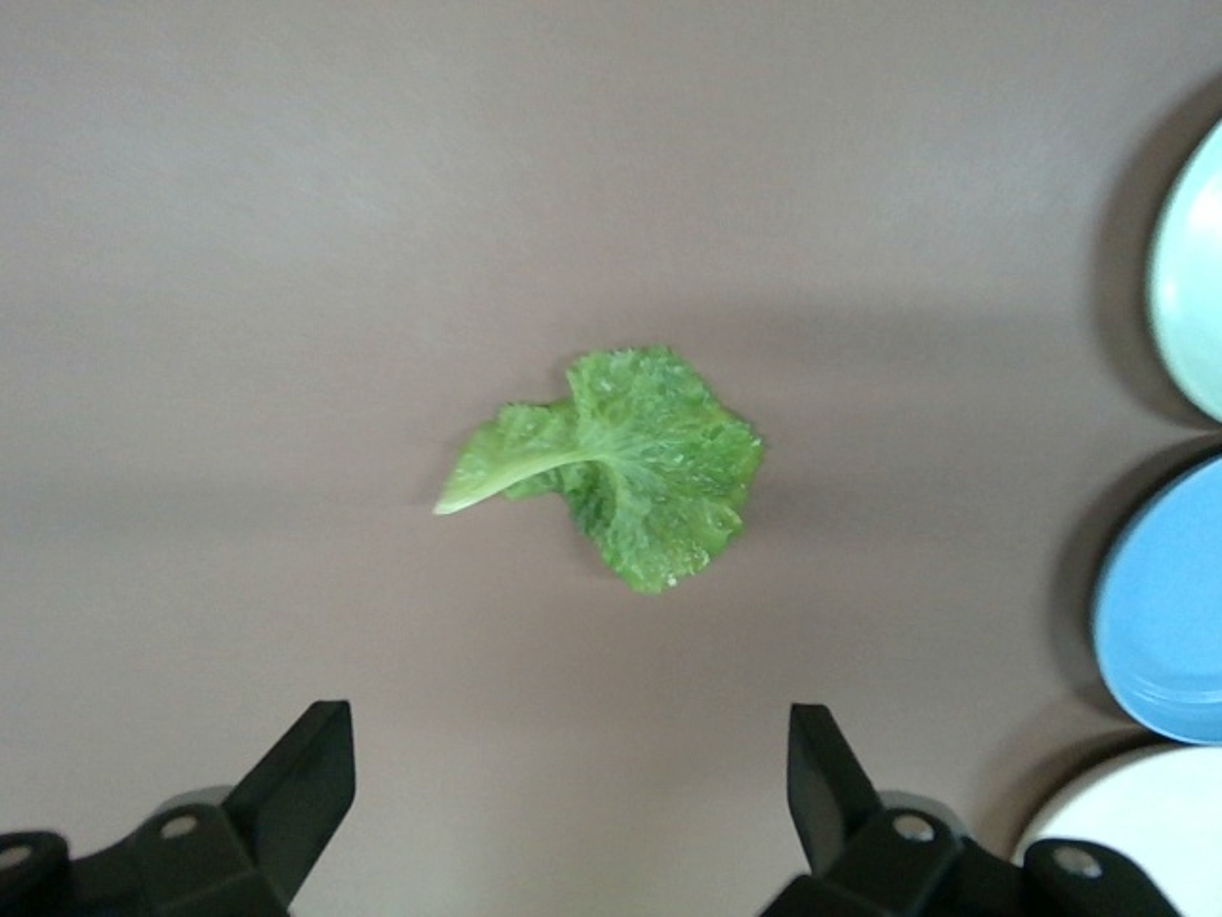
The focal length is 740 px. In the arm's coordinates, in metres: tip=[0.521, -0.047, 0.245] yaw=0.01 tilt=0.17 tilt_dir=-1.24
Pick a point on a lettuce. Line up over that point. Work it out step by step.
Lettuce: pixel (640, 461)
Spot straight below the gripper: (573, 472)
Gap right in the picture ≈ 0.036 m
Gap up in the picture ≈ 0.007 m
Picture right, in the arm's axes = (cos(yaw), sin(yaw)) = (cos(0.01), sin(0.01)) = (1.000, 0.010)
Picture up, in the arm's axes = (-sin(yaw), cos(yaw)) = (-0.010, 1.000)
Move = gap right × picture right + gap up × picture up = 0.036 × (1.000, 0.010) + 0.007 × (-0.010, 1.000) = (0.036, 0.007) m
Goal = tip + move = (0.521, -0.047) + (0.036, 0.007) = (0.557, -0.040) m
Length of the move = √(0.036² + 0.007²) = 0.037 m
Already lined up (within 0.02 m)? 0.037 ≥ 0.02, so no
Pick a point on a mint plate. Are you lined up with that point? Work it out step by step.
Mint plate: pixel (1194, 268)
Spot straight below the gripper: (573, 472)
Gap right in the picture ≈ 0.329 m
Gap up in the picture ≈ 0.101 m
Picture right, in the arm's axes = (cos(yaw), sin(yaw)) = (cos(0.01), sin(0.01)) = (1.000, 0.010)
Picture up, in the arm's axes = (-sin(yaw), cos(yaw)) = (-0.010, 1.000)
Move = gap right × picture right + gap up × picture up = 0.329 × (1.000, 0.010) + 0.101 × (-0.010, 1.000) = (0.328, 0.104) m
Goal = tip + move = (0.521, -0.047) + (0.328, 0.104) = (0.849, 0.057) m
Length of the move = √(0.328² + 0.104²) = 0.344 m
Lined up (within 0.02 m)? 0.344 ≥ 0.02, so no
